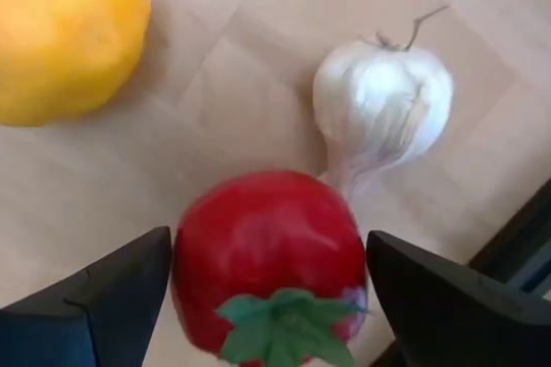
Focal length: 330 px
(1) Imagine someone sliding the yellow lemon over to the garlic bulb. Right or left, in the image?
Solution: Right.
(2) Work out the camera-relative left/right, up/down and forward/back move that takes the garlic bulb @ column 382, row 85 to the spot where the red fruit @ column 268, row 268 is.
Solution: 3.4 centimeters to the left, 5.0 centimeters down and 1.0 centimeters back.
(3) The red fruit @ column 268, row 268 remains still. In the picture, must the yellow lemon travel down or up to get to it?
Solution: Down.
